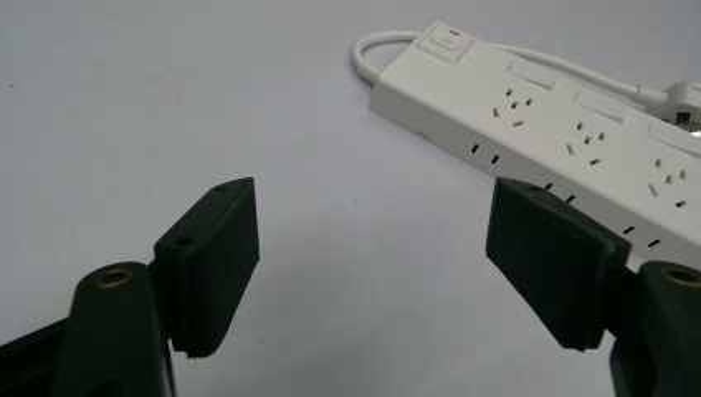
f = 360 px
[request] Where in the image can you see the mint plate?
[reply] I can't find the mint plate in this picture.
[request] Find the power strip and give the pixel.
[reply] (569, 124)
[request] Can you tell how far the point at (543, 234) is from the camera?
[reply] Approximately 84mm.
